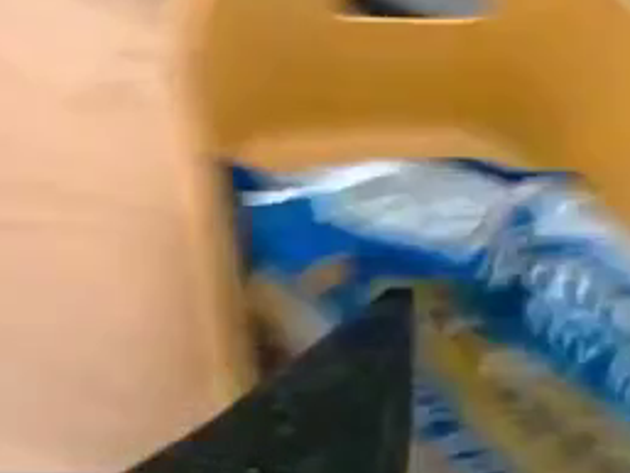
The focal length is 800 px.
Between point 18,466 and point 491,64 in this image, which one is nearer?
point 18,466

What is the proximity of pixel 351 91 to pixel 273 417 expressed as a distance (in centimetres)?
18.4

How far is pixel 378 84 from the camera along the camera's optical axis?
24.4 centimetres

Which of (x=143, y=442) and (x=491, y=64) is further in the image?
(x=491, y=64)

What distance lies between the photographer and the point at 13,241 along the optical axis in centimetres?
23.4

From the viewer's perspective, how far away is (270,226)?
204 millimetres

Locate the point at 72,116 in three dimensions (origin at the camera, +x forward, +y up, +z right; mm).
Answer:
(253, 37, -72)

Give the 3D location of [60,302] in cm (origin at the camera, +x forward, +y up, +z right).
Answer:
(23.0, -1.7, -6.7)

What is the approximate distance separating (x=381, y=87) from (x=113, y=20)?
3.65 inches

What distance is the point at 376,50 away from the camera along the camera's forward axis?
0.231 metres

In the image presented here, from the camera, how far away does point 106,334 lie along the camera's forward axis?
0.229 metres

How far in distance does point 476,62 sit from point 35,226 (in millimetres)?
137

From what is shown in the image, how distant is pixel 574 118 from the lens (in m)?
0.239

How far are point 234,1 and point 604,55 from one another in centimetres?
10.9

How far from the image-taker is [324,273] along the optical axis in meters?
0.199

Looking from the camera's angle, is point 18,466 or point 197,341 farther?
point 197,341

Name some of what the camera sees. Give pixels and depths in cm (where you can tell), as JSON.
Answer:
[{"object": "yellow tub", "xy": [410, 45], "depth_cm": 23.2}, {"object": "yellow-and-blue packet", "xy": [449, 312]}]

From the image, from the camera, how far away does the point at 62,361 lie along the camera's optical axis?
8.80 inches
